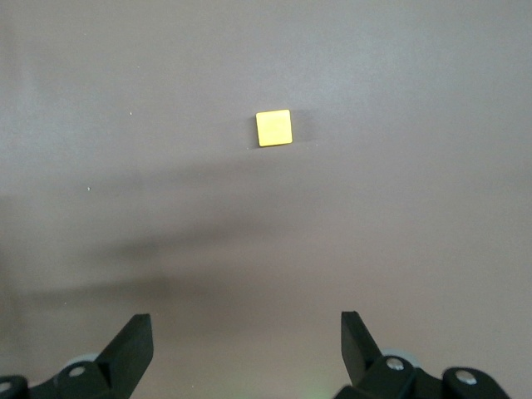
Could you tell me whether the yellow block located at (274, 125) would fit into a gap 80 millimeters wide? Yes
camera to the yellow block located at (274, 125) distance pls Roughly 48.7 centimeters
